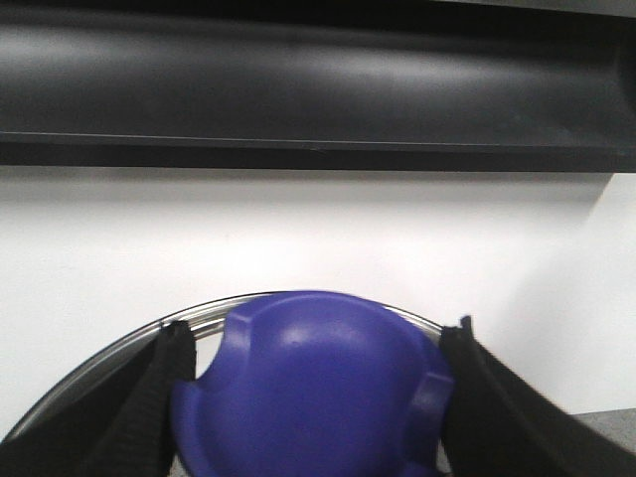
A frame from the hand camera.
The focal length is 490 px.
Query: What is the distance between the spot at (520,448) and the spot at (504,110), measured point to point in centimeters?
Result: 36.2 centimetres
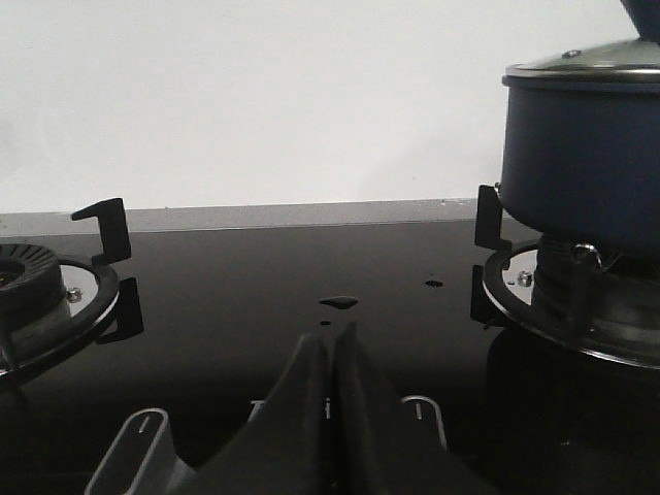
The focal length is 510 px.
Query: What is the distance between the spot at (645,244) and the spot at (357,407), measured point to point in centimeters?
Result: 23.6 centimetres
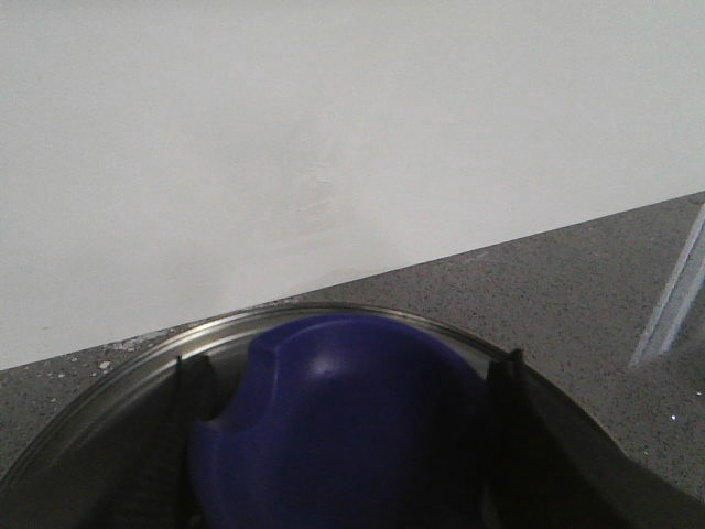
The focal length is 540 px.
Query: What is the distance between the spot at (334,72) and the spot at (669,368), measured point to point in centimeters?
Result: 31.6 centimetres
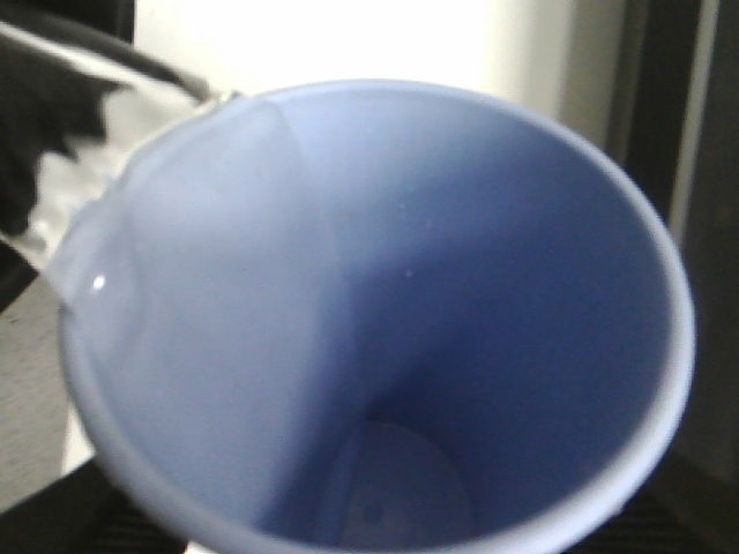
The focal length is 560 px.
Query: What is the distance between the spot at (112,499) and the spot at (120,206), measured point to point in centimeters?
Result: 4.1 centimetres
